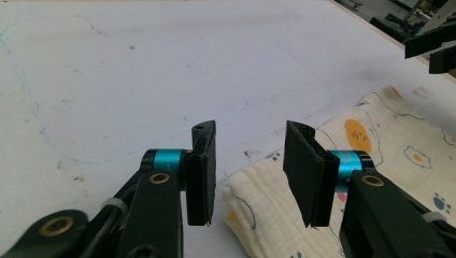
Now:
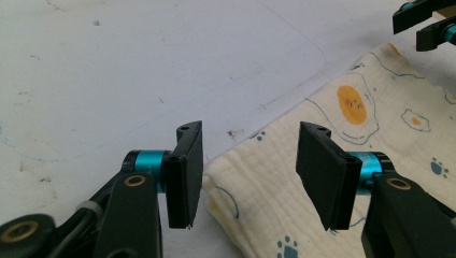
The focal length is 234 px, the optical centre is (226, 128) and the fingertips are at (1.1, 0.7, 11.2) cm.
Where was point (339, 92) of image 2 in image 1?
[346, 125]
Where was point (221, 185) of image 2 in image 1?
[240, 196]
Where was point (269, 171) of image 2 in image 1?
[283, 189]
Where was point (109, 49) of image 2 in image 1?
[141, 70]
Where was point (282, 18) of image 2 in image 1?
[293, 57]
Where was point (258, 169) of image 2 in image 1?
[273, 186]
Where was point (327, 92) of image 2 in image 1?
[335, 124]
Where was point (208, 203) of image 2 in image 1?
[226, 214]
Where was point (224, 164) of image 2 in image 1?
[243, 178]
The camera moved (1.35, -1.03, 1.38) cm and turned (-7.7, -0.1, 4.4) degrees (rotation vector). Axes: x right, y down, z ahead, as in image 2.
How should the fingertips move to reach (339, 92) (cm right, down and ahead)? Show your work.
Match in image 1: (346, 125)
Lens distortion: small
Corrected for the turn = (346, 125) rotated by (7.7, 0.1, -4.4) degrees = (346, 84)
Shift in y = 84 - 92 = -8 px, too small to triangulate
Estimated depth ~ 21.0 cm
Right of the camera = (x - centre x) * depth / focal length = (339 - 226) * 21.0 / 234 = 10.1 cm
Down from the camera = (y - centre y) * depth / focal length = (92 - 128) * 21.0 / 234 = -3.2 cm
Offset = (right, down, depth) - fingertips = (10.1, -3.2, 21.0) - (1.1, 0.7, 11.2) = (9.0, -3.9, 9.8) cm
Between the fingers? no
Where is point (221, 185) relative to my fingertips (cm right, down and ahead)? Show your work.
Match in image 1: (240, 196)
Lens distortion: small
Corrected for the turn = (240, 196) rotated by (7.7, 0.1, -4.4) degrees = (244, 162)
Shift in x = 244 - 221 = 23 px
Pixels from centre = 244 - 226 = 18 px
Depth = (focal length * move right - pixels from centre * move ahead) / shift = (234 * 1.35 - 18 * 1.38) / 23 = (315.9 - 24.84) / 23 = 291.06 / 23 = 12.7 cm
Right of the camera = (x - centre x) * depth / focal length = (221 - 226) * 12.7 / 234 = -0.3 cm
Down from the camera = (y - centre y) * depth / focal length = (185 - 128) * 12.7 / 234 = 3.1 cm
Offset = (right, down, depth) - fingertips = (-0.3, 3.1, 12.7) - (1.1, 0.7, 11.2) = (-1.4, 2.4, 1.5) cm
Between the fingers? no
